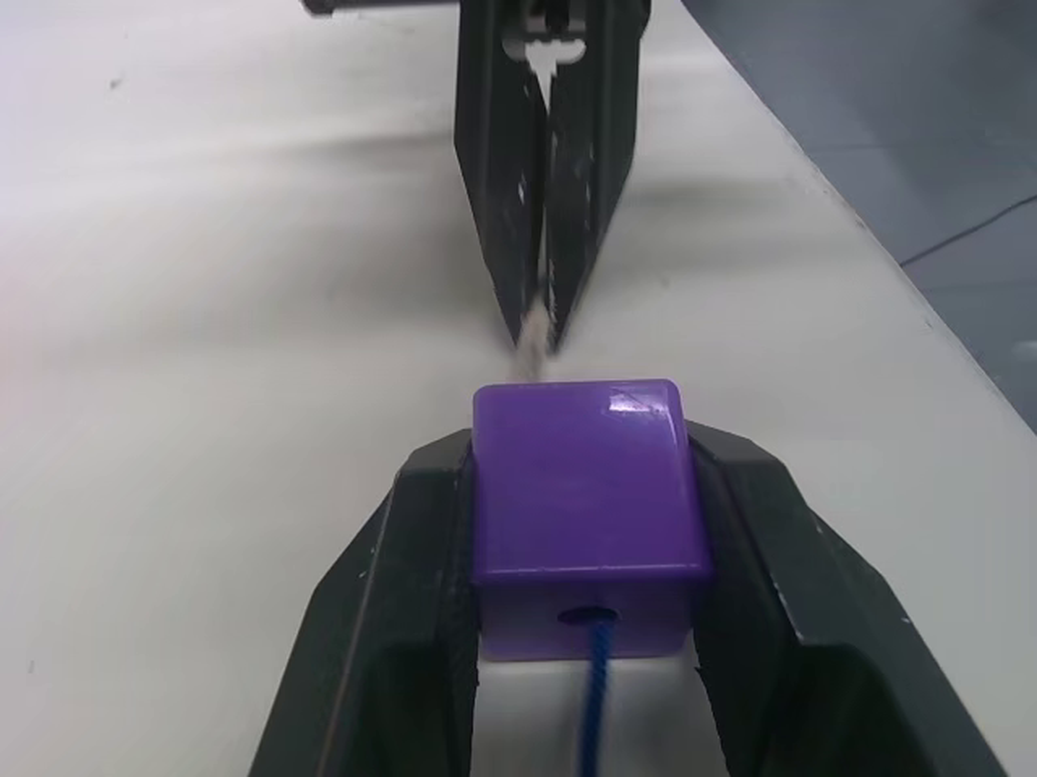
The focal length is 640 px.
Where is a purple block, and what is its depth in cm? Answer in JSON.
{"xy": [587, 488], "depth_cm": 7.8}
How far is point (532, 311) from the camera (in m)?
0.122
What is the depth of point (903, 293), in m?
0.136
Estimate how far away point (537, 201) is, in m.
0.121
